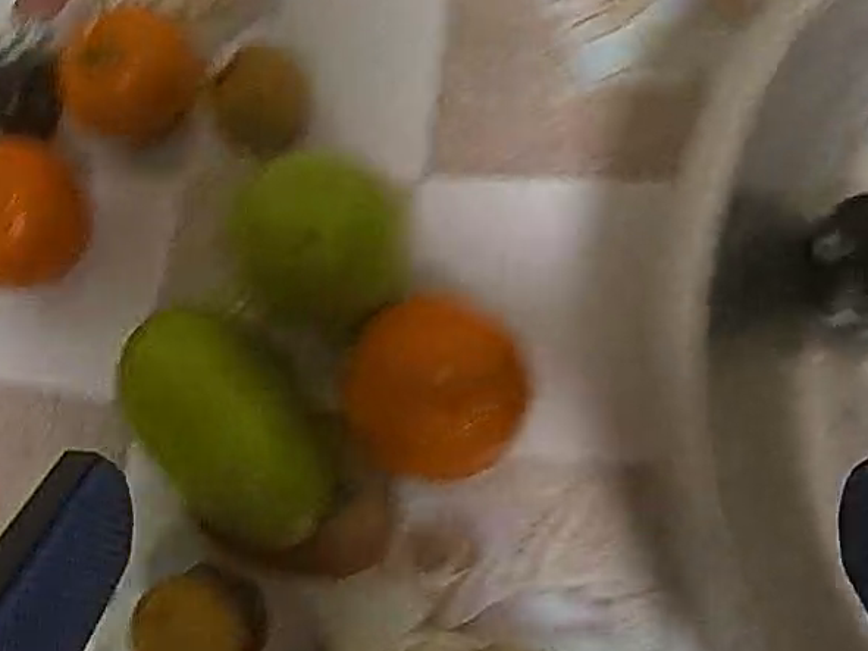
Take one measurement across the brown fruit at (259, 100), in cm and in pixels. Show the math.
Real size: about 2.5 cm
Edge pixels: (210, 100), (309, 100)
Size in pixels = 309 - 210 = 99 px
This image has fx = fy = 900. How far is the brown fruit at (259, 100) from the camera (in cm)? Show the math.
Depth = focal length * real size / size in pixels = 900 * 2.5 / 99 = 22.7 cm
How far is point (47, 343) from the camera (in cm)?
22.4
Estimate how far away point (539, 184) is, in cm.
20.6
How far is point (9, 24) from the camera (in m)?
0.273
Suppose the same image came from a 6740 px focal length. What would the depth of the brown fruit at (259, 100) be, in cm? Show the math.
Depth = focal length * real size / size in pixels = 6740 * 2.5 / 99 = 170.2 cm
